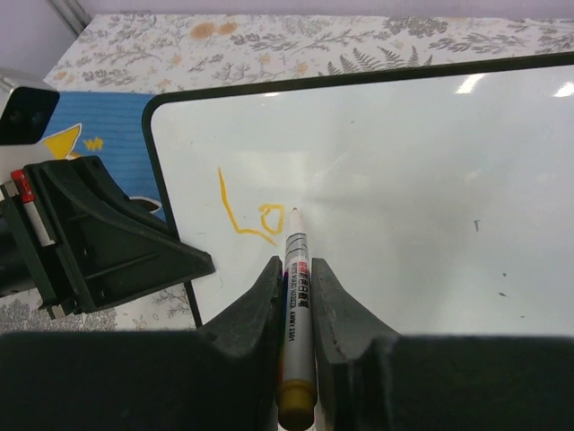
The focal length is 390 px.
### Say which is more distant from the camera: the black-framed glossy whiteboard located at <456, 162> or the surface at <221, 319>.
The black-framed glossy whiteboard located at <456, 162>

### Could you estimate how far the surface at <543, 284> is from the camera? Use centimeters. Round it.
22 cm

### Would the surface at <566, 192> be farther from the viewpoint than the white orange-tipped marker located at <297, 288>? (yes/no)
Yes

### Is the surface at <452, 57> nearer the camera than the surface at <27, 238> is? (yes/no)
No

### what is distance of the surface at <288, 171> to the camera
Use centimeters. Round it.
23 cm

